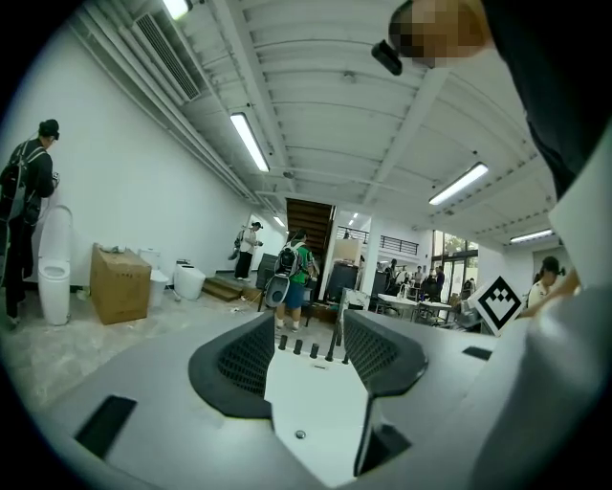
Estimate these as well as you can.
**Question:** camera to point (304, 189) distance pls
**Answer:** Roughly 357.5 cm

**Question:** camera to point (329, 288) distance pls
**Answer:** Roughly 327.3 cm

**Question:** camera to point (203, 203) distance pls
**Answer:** Roughly 260.7 cm

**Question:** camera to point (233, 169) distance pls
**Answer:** Roughly 306.1 cm

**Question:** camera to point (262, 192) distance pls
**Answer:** Roughly 344.1 cm

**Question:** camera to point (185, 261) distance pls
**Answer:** Roughly 237.3 cm

